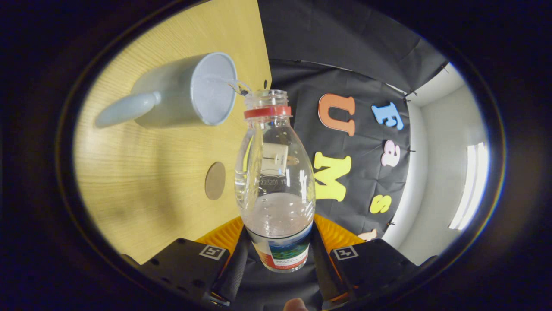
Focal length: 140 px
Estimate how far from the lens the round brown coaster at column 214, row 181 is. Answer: 0.357m
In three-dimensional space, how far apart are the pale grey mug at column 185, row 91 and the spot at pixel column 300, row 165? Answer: 0.111m
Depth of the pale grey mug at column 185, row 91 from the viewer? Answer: 0.081m
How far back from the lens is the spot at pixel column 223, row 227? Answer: 0.107m
